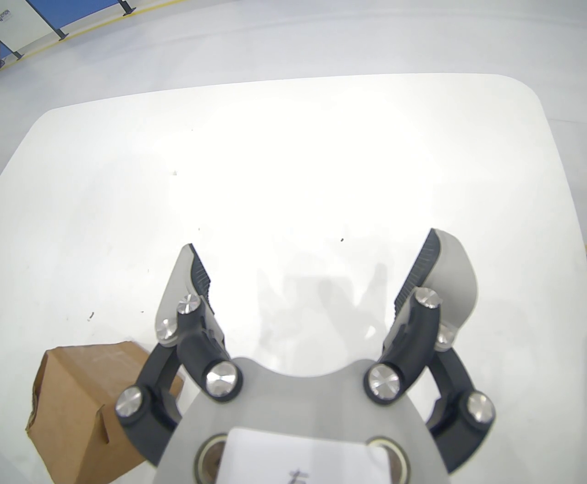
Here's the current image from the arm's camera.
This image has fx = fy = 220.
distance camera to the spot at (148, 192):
12 inches
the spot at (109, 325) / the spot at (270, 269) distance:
8 inches
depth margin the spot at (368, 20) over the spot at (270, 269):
48 inches
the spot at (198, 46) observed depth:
66 inches
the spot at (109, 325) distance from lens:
9 inches
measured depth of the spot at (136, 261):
10 inches
